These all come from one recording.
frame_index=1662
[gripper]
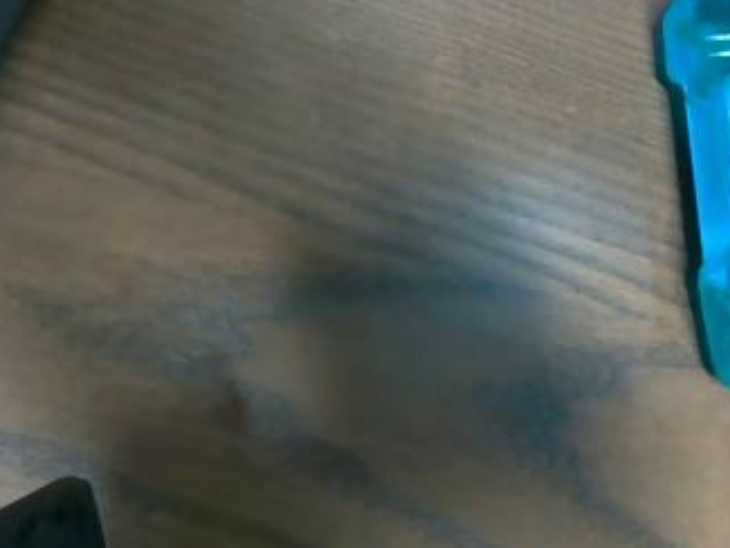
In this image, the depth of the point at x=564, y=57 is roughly 0.24 meters.
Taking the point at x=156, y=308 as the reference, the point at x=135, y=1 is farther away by 0.03 meters.
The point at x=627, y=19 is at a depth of 0.25 meters.
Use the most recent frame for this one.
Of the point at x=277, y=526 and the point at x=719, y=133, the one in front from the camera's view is the point at x=277, y=526.
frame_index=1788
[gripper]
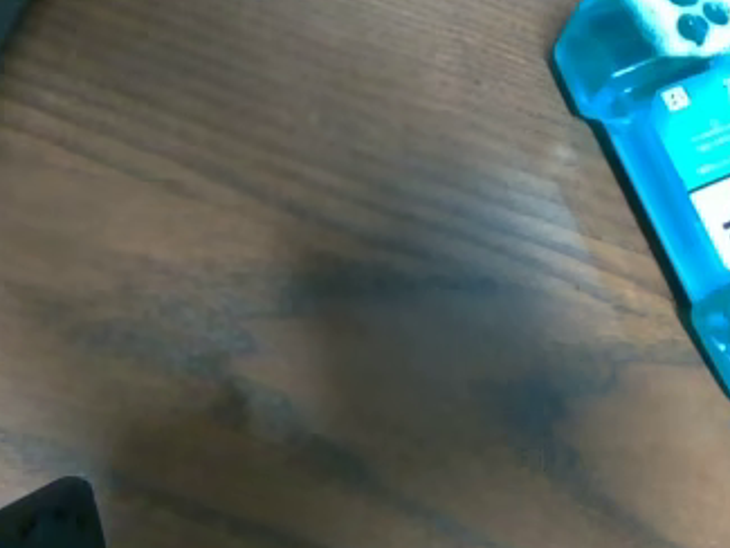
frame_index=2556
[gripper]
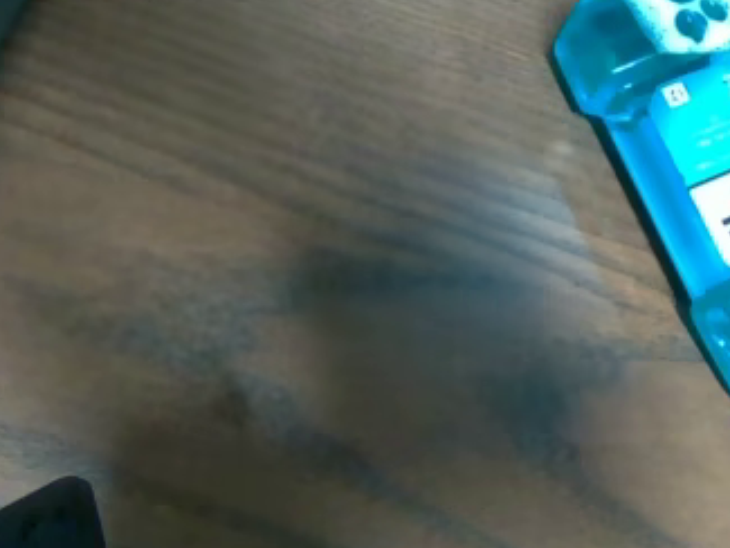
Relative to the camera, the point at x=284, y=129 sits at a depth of 0.22 meters.
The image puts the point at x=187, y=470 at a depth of 0.18 meters.
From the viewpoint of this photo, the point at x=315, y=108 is 0.22 meters away.
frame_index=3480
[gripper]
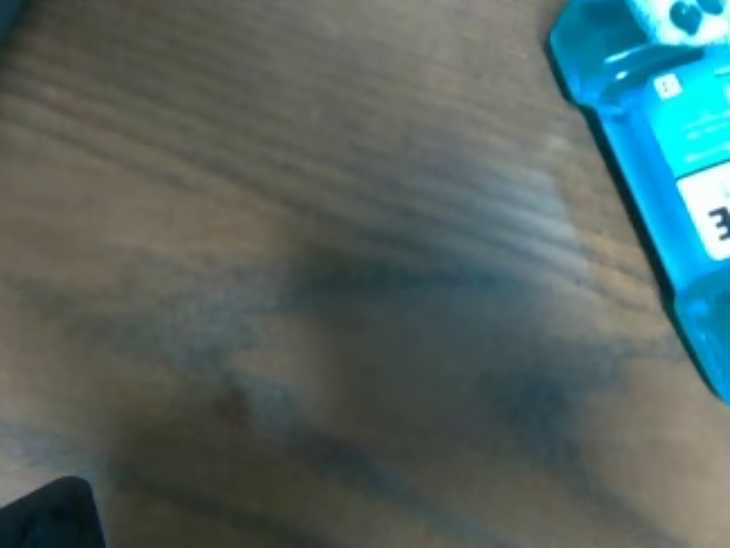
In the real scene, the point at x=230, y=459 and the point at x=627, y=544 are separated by 0.11 meters, point to point.
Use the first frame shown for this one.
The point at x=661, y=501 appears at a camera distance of 0.19 meters.
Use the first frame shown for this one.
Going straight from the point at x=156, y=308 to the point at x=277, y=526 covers 0.06 meters.
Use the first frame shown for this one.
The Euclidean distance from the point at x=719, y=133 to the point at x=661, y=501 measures 0.11 meters.
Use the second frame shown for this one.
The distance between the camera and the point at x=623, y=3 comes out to 0.21 meters.
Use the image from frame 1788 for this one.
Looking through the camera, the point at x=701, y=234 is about 0.19 meters away.
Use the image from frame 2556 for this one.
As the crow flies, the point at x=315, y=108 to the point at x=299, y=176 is 0.02 meters.
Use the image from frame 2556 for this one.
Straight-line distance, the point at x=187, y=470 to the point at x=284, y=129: 0.10 meters.
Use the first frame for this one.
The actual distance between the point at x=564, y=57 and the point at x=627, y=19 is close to 0.03 meters.
